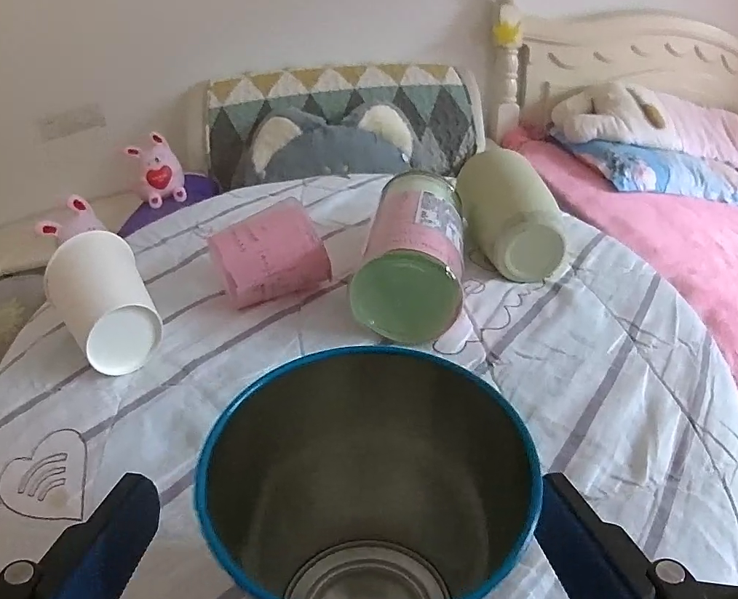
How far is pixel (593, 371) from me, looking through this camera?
Approximately 24.0 centimetres.
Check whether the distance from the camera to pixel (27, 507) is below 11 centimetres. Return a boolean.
False
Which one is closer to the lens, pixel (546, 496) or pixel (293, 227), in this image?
Pixel (546, 496) is the nearer one.
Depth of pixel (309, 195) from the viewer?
It's 47.1 centimetres away.
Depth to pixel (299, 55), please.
Estimated at 110.5 centimetres.
